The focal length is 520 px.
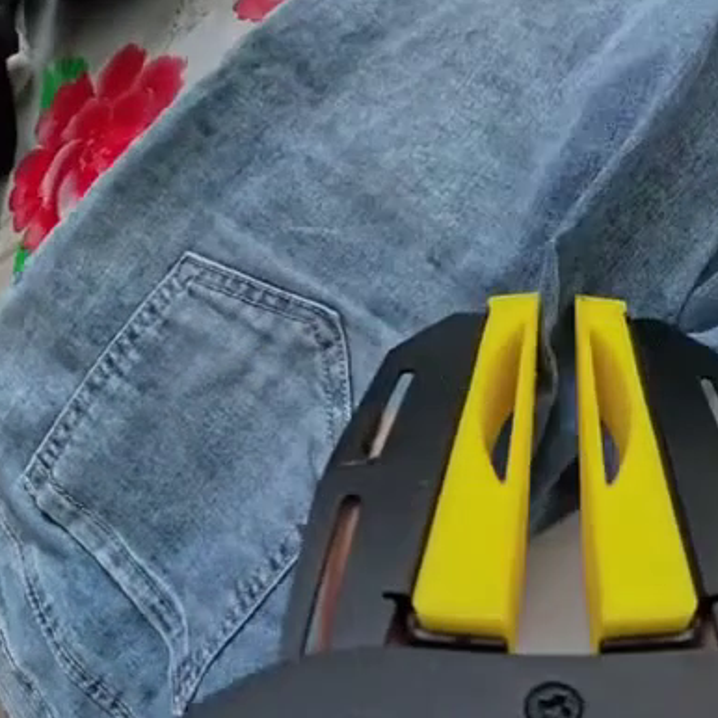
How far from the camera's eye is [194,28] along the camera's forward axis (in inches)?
11.36

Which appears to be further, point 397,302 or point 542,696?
point 397,302

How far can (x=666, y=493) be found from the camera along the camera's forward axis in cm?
6.8

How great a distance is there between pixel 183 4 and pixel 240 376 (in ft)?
0.827

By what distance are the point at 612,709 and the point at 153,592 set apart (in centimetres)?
21.6

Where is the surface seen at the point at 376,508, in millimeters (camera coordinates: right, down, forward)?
(2, 23, 81)

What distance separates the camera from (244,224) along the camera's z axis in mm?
226

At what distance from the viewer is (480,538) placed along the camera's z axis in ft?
0.238

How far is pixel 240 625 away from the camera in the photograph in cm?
20.0

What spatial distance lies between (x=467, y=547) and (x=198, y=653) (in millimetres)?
183

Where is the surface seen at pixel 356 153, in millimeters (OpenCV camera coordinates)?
(-5, -85, 216)

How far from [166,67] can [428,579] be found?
0.324 metres

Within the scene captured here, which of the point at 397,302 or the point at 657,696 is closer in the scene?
the point at 657,696

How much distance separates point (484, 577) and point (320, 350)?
14.6cm

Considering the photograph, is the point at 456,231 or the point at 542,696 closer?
the point at 542,696

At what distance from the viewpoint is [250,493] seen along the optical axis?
21.1 cm

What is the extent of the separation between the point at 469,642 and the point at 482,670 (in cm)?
1.2

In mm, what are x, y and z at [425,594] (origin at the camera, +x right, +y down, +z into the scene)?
(7, 32, 68)

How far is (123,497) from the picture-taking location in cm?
22.7

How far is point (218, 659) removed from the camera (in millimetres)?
200

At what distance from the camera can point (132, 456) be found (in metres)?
0.228
